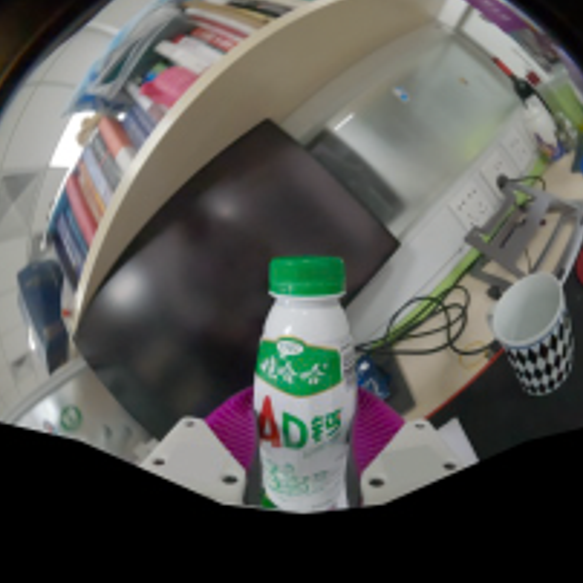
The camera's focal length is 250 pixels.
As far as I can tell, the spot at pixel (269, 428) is 10.6cm from the camera.
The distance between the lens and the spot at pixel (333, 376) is 10.0cm.
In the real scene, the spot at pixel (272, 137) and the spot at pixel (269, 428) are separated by 41.0cm, point to point.
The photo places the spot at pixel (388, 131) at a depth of 39.6cm.
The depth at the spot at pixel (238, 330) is 36.8cm.
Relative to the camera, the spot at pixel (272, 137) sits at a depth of 36.2cm.
